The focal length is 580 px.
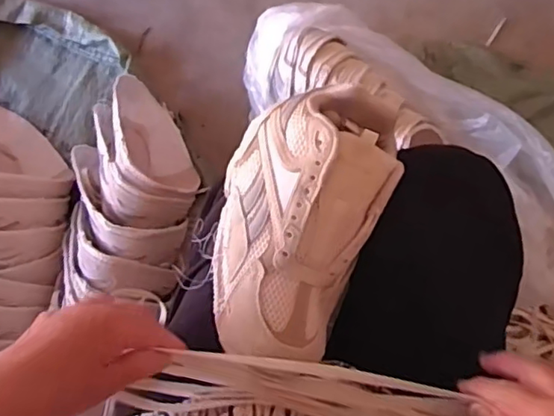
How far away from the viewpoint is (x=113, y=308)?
40.9cm

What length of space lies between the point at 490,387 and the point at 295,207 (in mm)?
184

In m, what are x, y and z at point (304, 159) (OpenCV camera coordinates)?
(0.020, -0.036, 0.431)

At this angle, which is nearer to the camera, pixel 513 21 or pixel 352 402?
pixel 352 402

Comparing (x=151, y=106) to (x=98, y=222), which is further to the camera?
(x=151, y=106)

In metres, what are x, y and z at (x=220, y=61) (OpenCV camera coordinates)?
(-0.091, -0.237, 0.928)

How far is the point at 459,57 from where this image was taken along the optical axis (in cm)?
90.6

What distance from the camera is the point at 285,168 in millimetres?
437

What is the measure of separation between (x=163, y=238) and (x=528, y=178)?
511 mm

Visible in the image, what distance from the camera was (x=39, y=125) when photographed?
35.86 inches

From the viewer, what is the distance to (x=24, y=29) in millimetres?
934

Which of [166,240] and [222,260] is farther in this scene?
[166,240]

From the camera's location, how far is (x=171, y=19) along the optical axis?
0.935 metres

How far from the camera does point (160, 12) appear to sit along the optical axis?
93.8cm

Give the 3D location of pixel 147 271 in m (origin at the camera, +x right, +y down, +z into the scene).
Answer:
(-0.165, 0.081, 0.740)

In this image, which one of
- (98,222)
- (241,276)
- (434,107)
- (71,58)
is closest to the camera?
(241,276)

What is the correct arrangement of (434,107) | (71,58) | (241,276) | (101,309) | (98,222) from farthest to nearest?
(71,58) > (434,107) > (98,222) > (241,276) > (101,309)

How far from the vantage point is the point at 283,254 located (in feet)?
1.432

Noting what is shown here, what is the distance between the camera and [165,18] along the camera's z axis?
0.937 m

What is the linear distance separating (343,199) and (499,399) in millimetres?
172

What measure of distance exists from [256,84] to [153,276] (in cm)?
32.0

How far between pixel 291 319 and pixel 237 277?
0.173 feet

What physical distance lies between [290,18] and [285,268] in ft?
1.525
